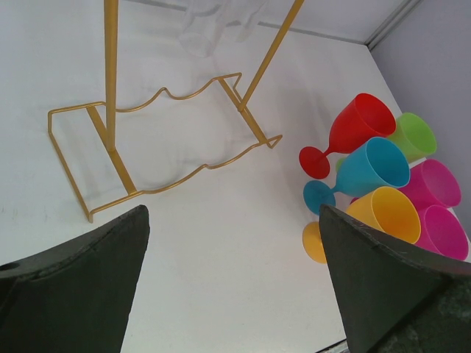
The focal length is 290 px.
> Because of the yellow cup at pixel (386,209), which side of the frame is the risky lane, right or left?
right
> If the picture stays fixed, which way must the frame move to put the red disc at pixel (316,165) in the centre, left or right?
right
